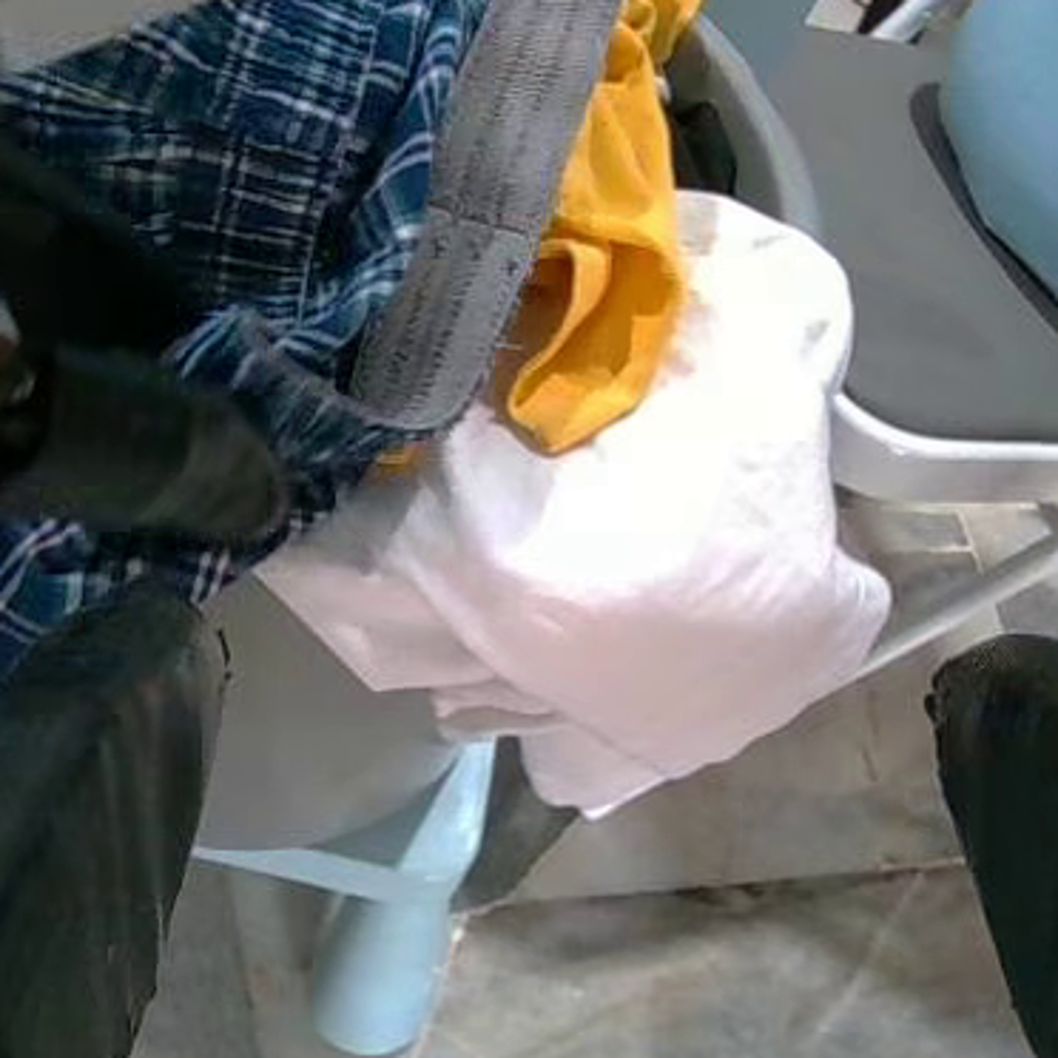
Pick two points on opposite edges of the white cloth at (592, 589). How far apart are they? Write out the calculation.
True size ≈ 15.3 cm
Edge pixels: (442, 723), (844, 366)
Apparent size = √((844 − 442)² + (723 − 366)²) = 538 px
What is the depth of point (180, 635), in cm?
9.2
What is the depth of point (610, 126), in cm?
31.1
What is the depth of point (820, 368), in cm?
32.2
